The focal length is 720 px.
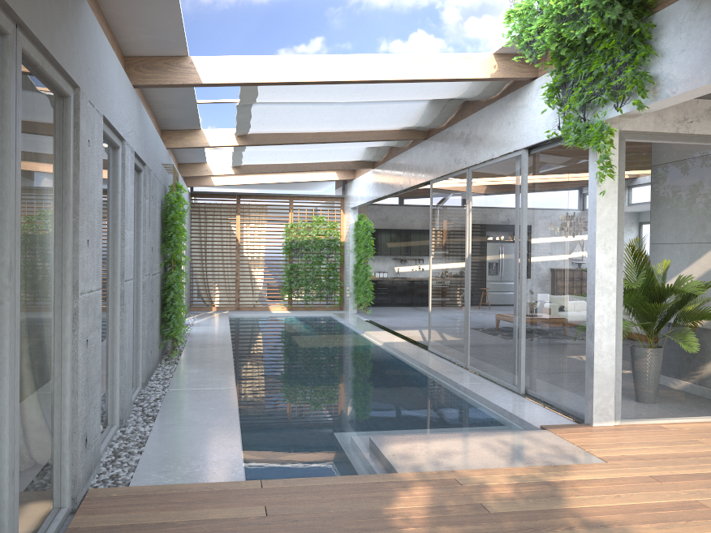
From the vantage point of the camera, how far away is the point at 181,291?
32.0 ft

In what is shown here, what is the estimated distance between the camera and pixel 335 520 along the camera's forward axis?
409 centimetres

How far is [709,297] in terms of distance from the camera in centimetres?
665

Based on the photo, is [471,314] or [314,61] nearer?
[314,61]

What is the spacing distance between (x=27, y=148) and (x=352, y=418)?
444 cm

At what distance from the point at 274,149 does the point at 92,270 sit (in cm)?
827

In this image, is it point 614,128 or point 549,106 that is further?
point 549,106

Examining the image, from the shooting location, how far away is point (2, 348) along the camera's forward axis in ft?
9.81

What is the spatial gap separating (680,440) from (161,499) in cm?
415

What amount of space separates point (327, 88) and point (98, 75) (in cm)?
359

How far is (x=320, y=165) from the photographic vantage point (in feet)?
51.4

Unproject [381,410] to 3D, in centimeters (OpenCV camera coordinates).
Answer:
(27, 148, 737)

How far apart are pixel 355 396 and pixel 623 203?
3.58 metres

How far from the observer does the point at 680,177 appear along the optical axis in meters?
6.57

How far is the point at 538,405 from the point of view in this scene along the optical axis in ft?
24.4

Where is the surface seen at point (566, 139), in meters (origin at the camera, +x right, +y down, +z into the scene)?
(2.00, -1.20, 6.80)

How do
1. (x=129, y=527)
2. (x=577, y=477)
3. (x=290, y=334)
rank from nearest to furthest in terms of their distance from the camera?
(x=129, y=527), (x=577, y=477), (x=290, y=334)

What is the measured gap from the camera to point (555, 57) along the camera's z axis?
6.76m

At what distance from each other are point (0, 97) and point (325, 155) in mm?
11628

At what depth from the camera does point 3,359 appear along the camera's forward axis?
118 inches

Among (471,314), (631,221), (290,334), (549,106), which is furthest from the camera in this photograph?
(290,334)

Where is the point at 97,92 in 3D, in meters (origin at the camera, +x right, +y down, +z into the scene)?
(-1.72, -1.17, 4.84)
